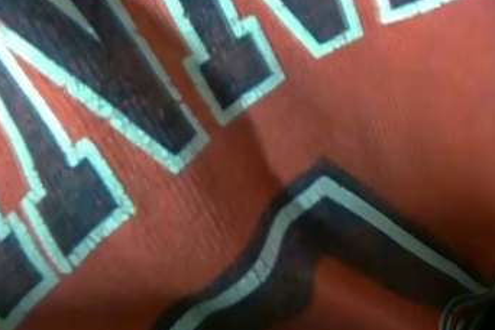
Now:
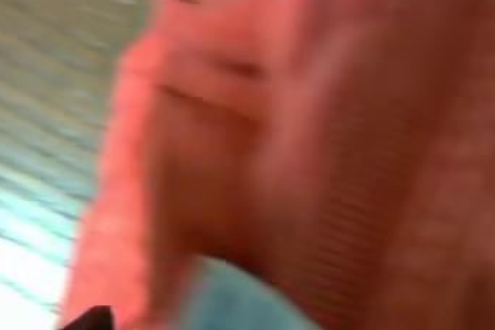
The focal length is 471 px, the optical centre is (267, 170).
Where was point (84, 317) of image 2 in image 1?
on the gripper
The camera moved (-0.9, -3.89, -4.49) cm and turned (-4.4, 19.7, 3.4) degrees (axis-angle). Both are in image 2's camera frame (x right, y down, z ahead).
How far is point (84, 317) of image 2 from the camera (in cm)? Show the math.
Same point in image 1: it moves with the camera, so can't triangulate
Depth: about 8.5 cm
